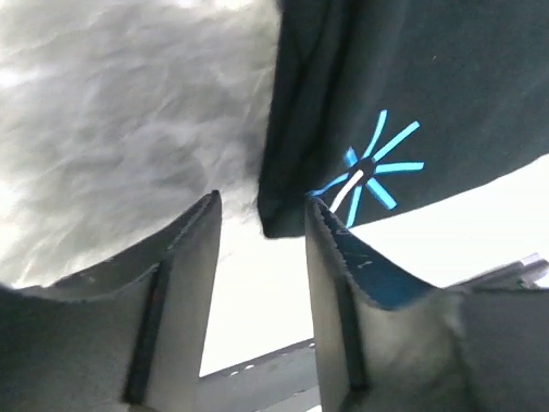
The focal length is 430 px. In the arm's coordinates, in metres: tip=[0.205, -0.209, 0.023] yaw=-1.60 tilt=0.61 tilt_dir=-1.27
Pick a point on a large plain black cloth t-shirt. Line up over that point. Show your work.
Large plain black cloth t-shirt: at (452, 48)
Spot straight below the gripper: (240, 178)
Offset right in the image ≈ 0.093 m
Offset up in the image ≈ 0.034 m
Image right, in the arm's axes = (cos(yaw), sin(yaw)) = (cos(-1.60), sin(-1.60)) = (-0.029, -1.000)
Image up, in the arm's axes = (-sin(yaw), cos(yaw)) = (1.000, -0.029)
Move = offset right * image right + offset up * image up = 0.093 * (-0.029, -1.000) + 0.034 * (1.000, -0.029) = (0.031, -0.094) m
New position = tip + move = (0.205, -0.209) + (0.031, -0.094) = (0.236, -0.303) m
Length of the move = sqrt(0.031^2 + (-0.094)^2) = 0.099 m
Already lined up (within 0.02 m)? 0.099 >= 0.02, so no
